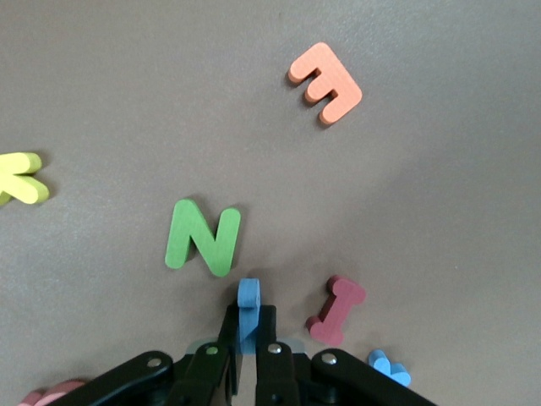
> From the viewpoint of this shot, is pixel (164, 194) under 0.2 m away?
yes
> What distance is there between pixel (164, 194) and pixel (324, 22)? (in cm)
10.5 cm
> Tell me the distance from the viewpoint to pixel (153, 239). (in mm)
151 mm
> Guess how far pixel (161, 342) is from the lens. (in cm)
15.7 cm
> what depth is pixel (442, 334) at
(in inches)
6.6 in
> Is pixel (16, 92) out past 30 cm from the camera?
no
